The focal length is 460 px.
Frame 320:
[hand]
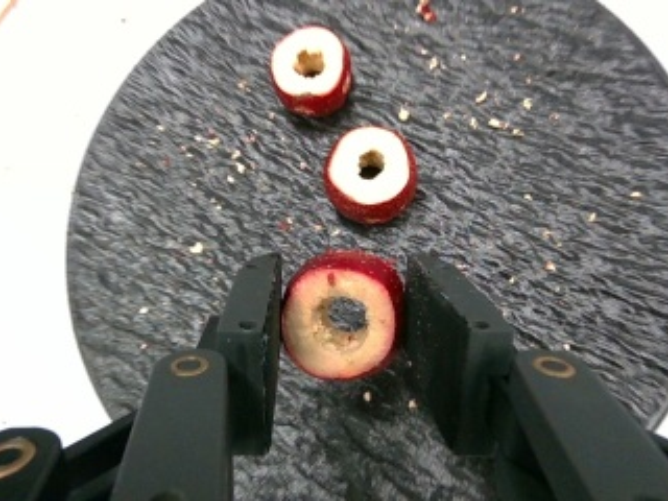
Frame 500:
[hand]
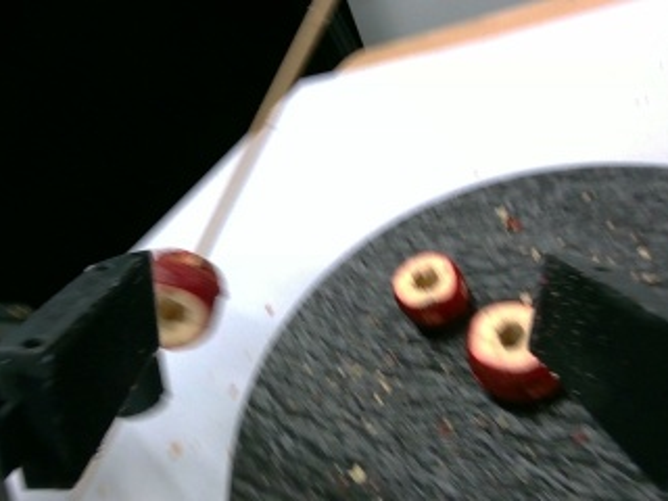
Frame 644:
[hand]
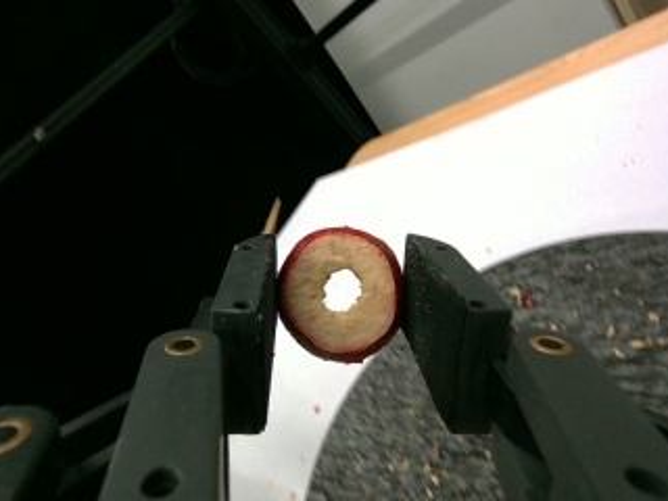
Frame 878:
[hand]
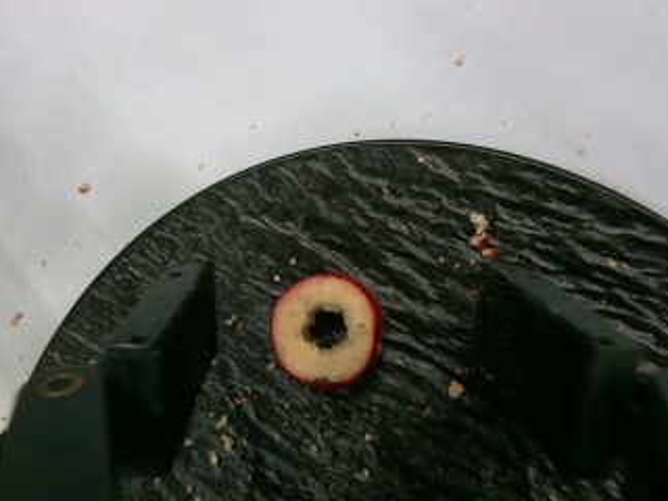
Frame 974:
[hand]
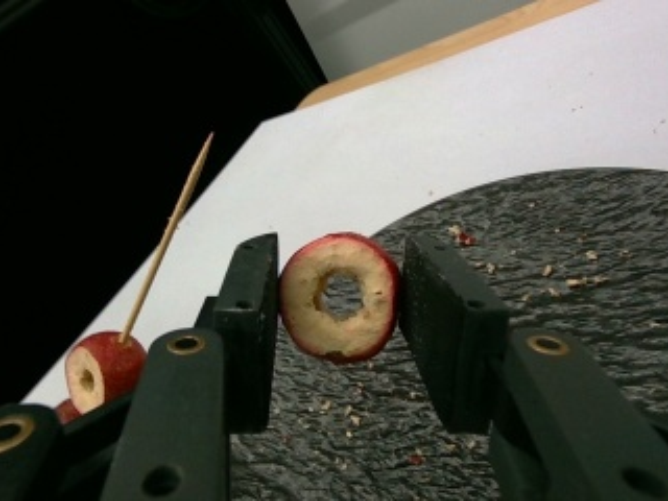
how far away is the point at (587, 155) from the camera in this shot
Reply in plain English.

The depth of the point at (587, 155) is 21.6 cm.

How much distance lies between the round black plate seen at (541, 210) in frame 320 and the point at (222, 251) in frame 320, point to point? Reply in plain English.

The vector from the round black plate seen at (541, 210) in frame 320 to the point at (222, 251) in frame 320 has a length of 11.1 cm.

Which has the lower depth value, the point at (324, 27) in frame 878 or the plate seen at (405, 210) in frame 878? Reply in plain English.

Of the two, the point at (324, 27) in frame 878 and the plate seen at (405, 210) in frame 878, the one nearest the camera is the plate seen at (405, 210) in frame 878.

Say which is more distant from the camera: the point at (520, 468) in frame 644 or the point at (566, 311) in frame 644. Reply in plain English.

Given the point at (520, 468) in frame 644 and the point at (566, 311) in frame 644, the farther one from the lens is the point at (566, 311) in frame 644.

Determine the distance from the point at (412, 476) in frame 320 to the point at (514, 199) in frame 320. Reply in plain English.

The direct distance between the point at (412, 476) in frame 320 and the point at (514, 199) in frame 320 works out to 9.3 cm.

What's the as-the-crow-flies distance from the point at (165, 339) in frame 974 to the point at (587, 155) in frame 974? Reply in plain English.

The point at (587, 155) in frame 974 lies at a distance from the point at (165, 339) in frame 974 of about 21.2 cm.

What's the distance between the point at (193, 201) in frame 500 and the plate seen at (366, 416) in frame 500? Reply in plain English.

The point at (193, 201) in frame 500 and the plate seen at (366, 416) in frame 500 are 37.8 cm apart.

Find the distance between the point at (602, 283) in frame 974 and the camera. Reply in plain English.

Along the camera's viewing axis, the point at (602, 283) in frame 974 is 15.4 cm out.

